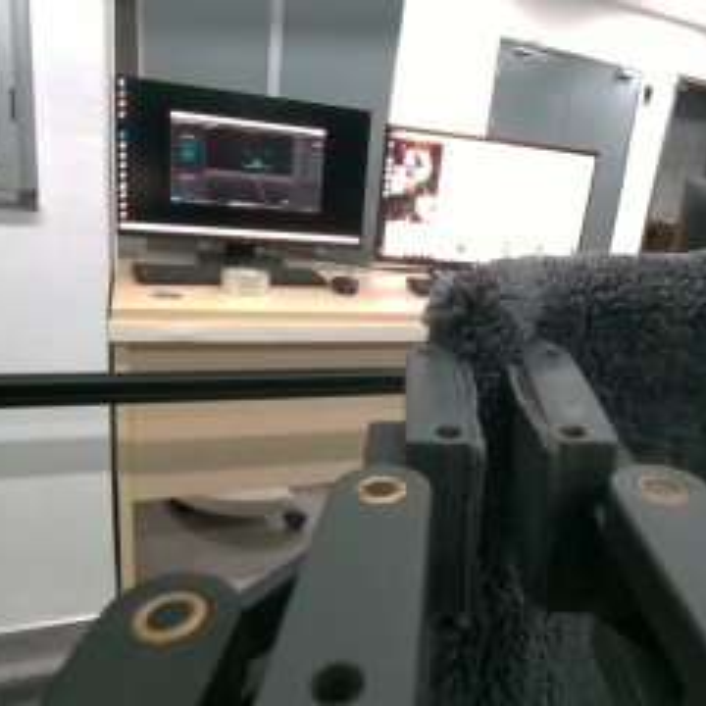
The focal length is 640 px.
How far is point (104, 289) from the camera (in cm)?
113.3
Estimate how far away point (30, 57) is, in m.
0.981
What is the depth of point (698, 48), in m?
5.081
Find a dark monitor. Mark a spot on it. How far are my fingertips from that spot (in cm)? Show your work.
Where the fingertips would meet: pixel (472, 395), depth ~ 11.4 cm
Dark monitor: pixel (236, 163), depth ~ 155.2 cm
Forward = object depth - fingertip depth = 155.2 - 11.4 = 143.8 cm
Right of the fingertips ~ -45.2 cm
Down from the fingertips ~ -47.1 cm
Straight-line distance = sqrt(forward**2 + right**2 + down**2) = sqrt(143.8**2 + (-45.2)**2 + (-47.1)**2) = 157.9 cm
